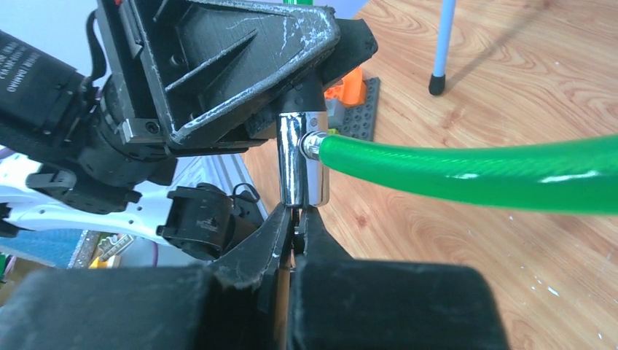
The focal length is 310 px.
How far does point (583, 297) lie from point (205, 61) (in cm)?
32.7

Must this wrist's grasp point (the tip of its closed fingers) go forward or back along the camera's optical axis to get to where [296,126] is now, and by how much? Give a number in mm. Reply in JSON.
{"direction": "back", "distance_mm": 26}

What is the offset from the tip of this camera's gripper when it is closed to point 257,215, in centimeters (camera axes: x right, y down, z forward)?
(-7.1, 5.0, 35.3)

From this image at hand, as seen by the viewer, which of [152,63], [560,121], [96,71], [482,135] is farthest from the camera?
[482,135]

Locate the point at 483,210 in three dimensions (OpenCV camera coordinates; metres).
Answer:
(0.183, 0.038, 0.320)

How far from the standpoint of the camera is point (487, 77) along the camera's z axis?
38.1cm

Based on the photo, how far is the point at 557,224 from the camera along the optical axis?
27.9cm

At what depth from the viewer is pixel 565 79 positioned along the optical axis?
327mm

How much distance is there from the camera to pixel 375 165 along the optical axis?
8.4cm

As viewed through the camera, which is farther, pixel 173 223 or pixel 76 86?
pixel 173 223

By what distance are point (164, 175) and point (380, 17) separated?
18.81 inches

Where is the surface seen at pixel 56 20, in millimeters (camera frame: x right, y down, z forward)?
(-373, -228, 463)

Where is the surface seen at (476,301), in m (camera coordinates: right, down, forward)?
(0.018, 0.013, 0.032)

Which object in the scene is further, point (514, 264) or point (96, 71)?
point (514, 264)

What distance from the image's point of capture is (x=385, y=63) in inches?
19.40

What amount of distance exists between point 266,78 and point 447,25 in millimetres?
317

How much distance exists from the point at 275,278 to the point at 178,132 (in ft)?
0.35

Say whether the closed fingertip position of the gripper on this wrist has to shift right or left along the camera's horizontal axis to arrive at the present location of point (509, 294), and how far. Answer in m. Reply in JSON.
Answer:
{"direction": "right", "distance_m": 0.189}

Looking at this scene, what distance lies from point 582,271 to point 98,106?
38.0cm

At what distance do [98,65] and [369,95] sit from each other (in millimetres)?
368

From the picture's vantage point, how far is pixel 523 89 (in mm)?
349

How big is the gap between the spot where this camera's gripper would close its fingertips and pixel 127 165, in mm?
127

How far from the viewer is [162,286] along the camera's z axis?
33 mm

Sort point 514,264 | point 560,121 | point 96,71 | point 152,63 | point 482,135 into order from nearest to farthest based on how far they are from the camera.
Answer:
1. point 152,63
2. point 96,71
3. point 514,264
4. point 560,121
5. point 482,135

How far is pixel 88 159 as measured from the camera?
0.21 metres

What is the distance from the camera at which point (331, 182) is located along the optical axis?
45.3 centimetres
